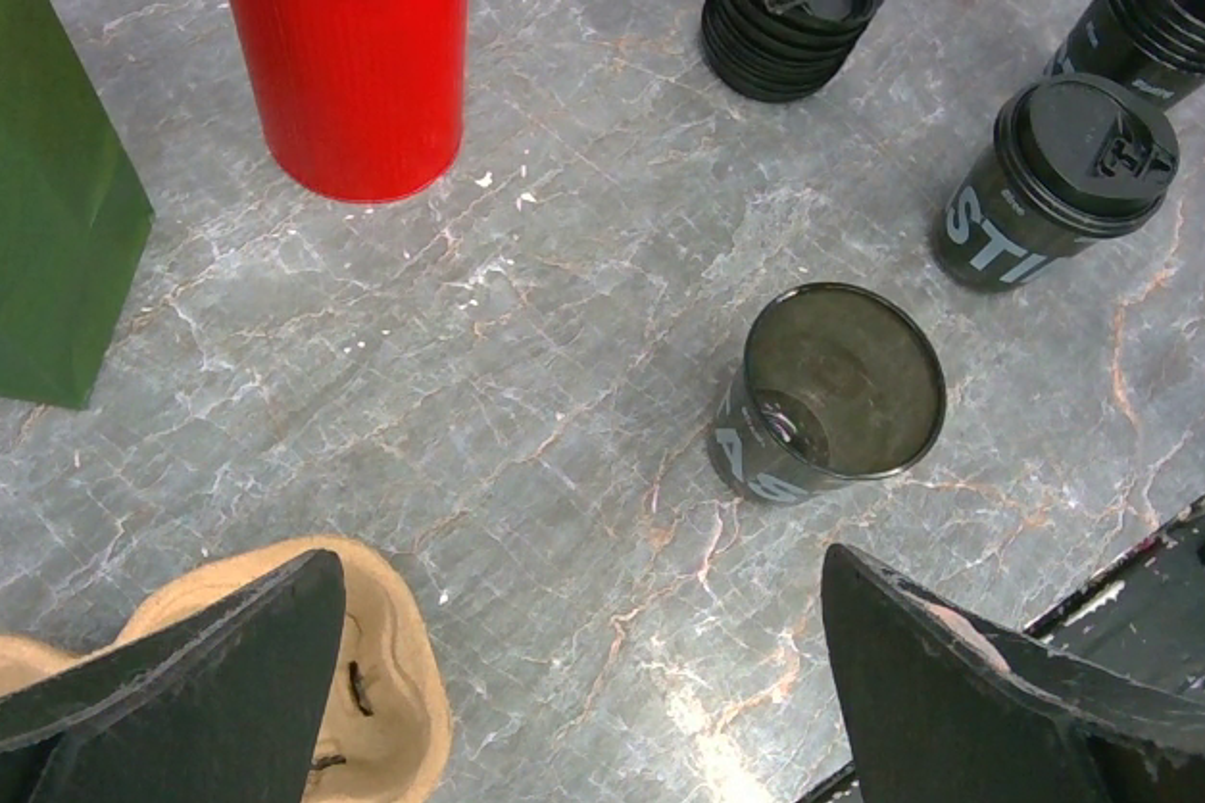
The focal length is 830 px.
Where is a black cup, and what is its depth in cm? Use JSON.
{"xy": [829, 421], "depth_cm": 42.1}
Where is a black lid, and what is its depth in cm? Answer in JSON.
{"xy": [1094, 133], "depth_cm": 40.0}
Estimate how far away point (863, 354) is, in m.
0.38
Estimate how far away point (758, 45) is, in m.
0.46
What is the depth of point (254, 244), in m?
0.42
